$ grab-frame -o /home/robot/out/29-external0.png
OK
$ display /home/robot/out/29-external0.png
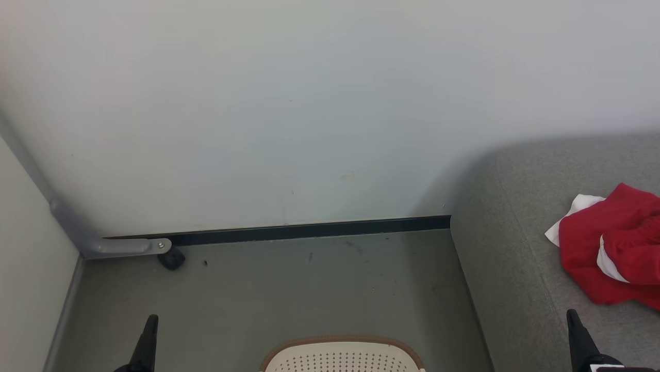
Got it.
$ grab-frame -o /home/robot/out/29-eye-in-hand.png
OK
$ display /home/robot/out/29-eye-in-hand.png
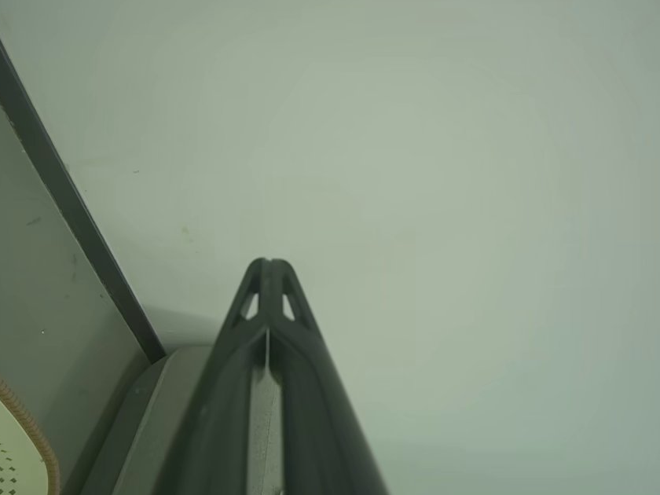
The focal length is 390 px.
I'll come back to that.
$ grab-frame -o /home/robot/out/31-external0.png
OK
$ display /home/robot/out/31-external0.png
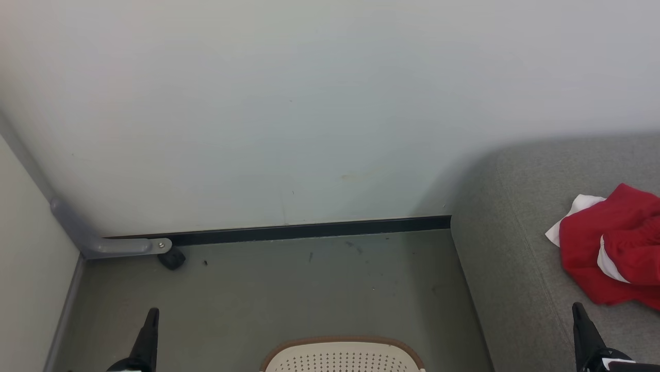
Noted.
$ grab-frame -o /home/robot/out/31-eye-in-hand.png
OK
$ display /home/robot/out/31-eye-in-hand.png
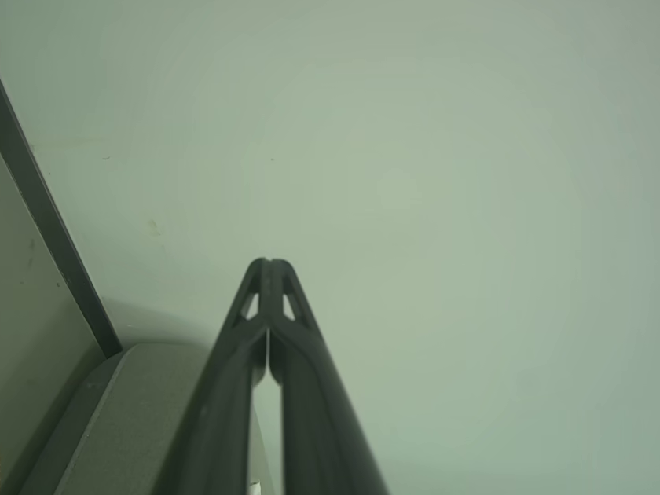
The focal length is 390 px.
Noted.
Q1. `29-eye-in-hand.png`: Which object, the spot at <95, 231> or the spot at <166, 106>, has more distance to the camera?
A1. the spot at <95, 231>

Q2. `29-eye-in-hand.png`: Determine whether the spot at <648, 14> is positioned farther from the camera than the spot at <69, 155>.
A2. no

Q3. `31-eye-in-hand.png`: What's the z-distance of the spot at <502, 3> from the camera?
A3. approximately 18.6 inches

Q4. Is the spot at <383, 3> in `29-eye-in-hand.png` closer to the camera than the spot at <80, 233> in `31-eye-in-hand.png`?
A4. yes

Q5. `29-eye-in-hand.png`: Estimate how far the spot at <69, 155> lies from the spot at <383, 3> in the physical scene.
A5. approximately 20.1 inches

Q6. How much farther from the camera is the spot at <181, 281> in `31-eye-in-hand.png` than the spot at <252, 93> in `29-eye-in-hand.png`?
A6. 6.4 inches

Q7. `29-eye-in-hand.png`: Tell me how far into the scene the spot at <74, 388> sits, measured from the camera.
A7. approximately 23.6 inches

